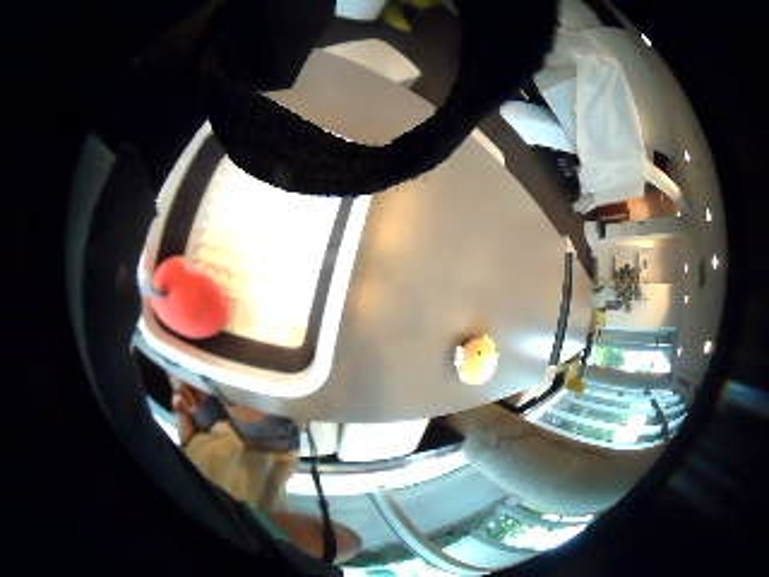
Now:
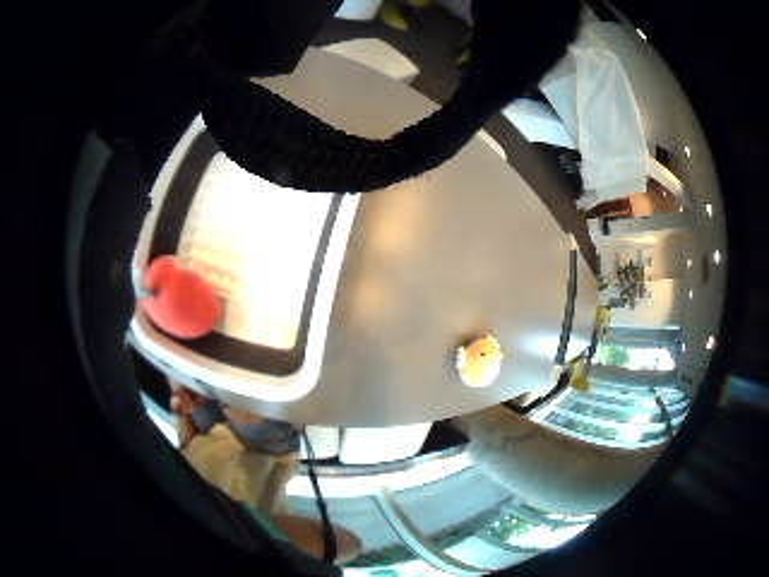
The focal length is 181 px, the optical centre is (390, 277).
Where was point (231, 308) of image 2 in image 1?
[240, 308]
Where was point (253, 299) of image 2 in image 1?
[261, 299]
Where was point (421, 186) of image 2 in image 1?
[420, 188]
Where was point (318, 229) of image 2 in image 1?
[328, 230]
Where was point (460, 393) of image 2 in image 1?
[457, 390]
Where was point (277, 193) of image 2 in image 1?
[284, 196]
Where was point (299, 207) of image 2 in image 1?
[308, 210]
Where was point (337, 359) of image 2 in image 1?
[342, 357]
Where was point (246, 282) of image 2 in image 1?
[254, 282]
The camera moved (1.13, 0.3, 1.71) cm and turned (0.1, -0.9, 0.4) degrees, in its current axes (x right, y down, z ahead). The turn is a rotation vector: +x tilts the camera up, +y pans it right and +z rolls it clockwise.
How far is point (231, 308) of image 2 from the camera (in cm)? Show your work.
Match in image 1: (240, 308)
Lens distortion: too large to triangulate
Depth ≈ 24.3 cm
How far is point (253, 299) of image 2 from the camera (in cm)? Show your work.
Match in image 1: (261, 299)
Lens distortion: too large to triangulate
Depth ≈ 25.8 cm
